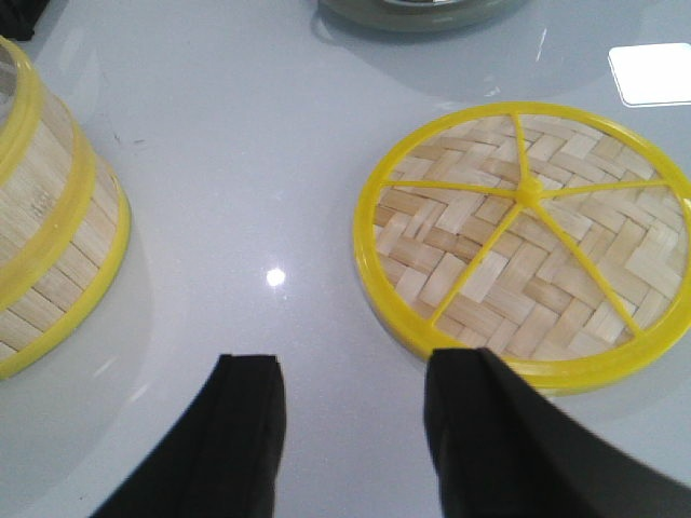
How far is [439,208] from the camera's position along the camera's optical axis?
343 mm

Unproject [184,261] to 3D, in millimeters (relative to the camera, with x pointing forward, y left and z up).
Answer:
(383, 113, -11)

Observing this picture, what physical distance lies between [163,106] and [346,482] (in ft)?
1.17

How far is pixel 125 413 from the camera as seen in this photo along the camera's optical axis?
0.33 m

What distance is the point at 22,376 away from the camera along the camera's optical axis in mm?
348

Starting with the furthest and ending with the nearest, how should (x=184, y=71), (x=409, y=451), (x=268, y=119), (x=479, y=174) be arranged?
(x=184, y=71) → (x=268, y=119) → (x=479, y=174) → (x=409, y=451)

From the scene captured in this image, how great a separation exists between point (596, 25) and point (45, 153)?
0.45 meters

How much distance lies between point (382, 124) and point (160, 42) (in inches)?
10.20

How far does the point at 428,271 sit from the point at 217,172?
20.0 cm

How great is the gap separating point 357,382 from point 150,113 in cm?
31.2

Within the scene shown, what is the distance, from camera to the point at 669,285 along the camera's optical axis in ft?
1.00

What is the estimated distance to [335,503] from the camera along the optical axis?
0.933ft

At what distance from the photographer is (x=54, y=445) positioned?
0.32 meters

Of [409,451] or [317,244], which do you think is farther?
[317,244]

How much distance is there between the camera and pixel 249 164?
42.9 centimetres

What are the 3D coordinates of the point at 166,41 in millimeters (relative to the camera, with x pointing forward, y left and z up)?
(535, 175, 205)

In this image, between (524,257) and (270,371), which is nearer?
(270,371)

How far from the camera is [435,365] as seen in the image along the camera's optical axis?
0.10 meters

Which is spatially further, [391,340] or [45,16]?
[45,16]

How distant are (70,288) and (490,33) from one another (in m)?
0.40

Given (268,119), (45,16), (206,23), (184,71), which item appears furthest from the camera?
(45,16)

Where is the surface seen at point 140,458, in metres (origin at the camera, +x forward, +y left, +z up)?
(0.310, 0.116, -0.122)

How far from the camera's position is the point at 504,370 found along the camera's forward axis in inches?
3.69
